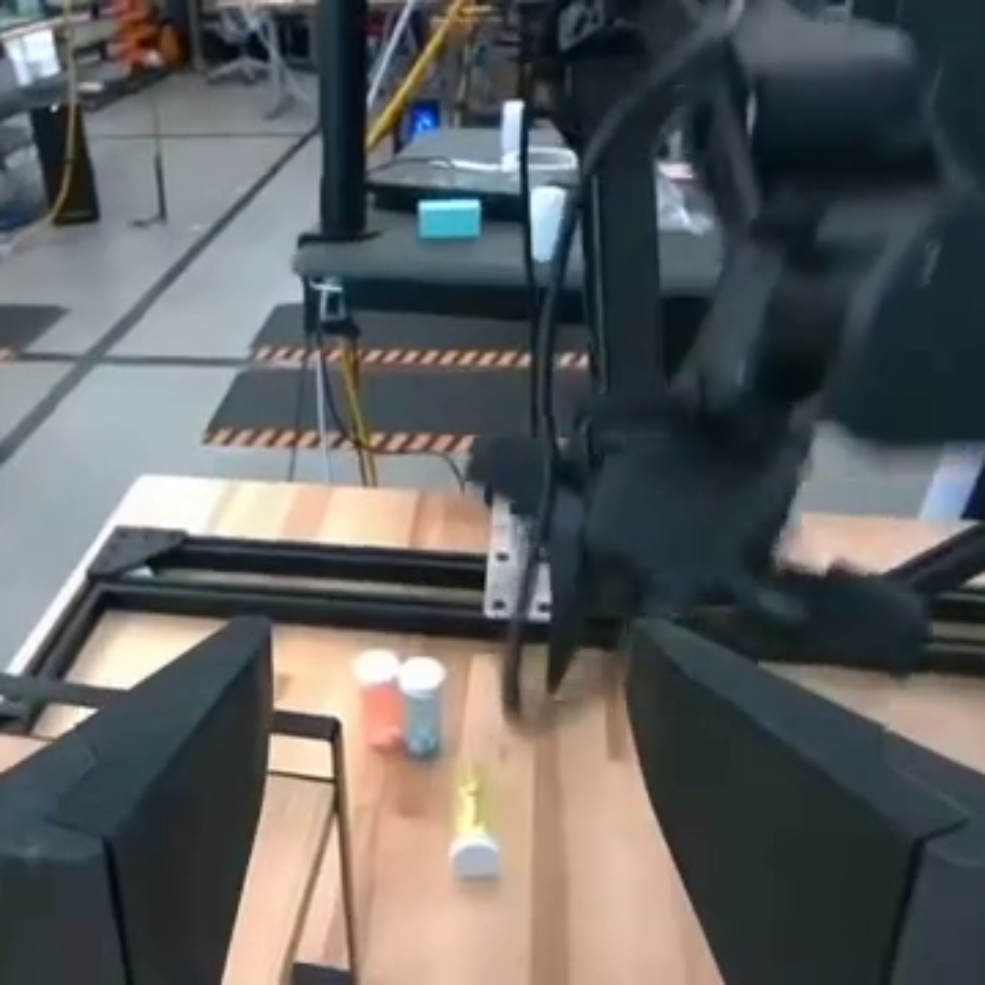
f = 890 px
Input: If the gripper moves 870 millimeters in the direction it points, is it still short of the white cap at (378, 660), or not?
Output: No.
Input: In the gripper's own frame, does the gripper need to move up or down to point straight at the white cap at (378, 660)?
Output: Down.
